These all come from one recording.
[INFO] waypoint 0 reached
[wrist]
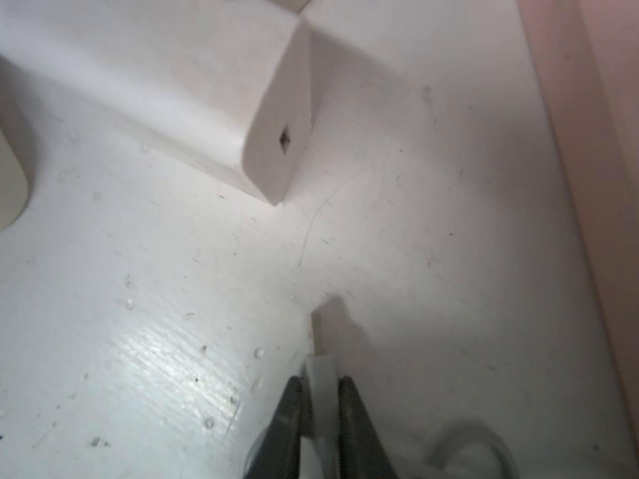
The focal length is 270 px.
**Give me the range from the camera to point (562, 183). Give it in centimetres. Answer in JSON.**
{"answer_cm": 10.3}

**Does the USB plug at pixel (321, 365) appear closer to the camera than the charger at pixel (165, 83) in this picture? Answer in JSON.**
{"answer": false}

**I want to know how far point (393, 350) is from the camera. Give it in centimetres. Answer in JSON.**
{"answer_cm": 9.9}

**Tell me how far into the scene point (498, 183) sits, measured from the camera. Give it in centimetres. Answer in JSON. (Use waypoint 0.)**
{"answer_cm": 10.2}

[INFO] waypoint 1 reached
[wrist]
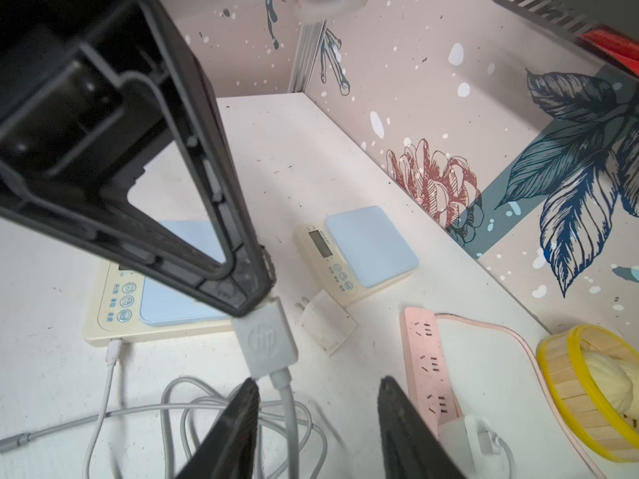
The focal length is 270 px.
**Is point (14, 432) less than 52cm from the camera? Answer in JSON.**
{"answer": true}

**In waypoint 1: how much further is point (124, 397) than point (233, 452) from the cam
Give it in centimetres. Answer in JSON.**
{"answer_cm": 18.2}

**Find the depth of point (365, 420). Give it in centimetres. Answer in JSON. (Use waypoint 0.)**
{"answer_cm": 7.4}

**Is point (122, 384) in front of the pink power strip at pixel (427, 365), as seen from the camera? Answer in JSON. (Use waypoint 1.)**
{"answer": true}

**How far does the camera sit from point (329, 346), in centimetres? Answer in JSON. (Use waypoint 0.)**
{"answer_cm": 9.8}

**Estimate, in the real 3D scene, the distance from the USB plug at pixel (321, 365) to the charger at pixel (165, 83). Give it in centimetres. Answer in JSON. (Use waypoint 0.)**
{"answer_cm": 8.1}

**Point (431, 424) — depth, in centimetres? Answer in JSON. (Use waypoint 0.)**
{"answer_cm": 9.8}

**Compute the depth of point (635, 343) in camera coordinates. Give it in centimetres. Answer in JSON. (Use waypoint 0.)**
{"answer_cm": 8.9}

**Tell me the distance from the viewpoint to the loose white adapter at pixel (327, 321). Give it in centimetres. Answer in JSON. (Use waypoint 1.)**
{"answer_cm": 30.3}

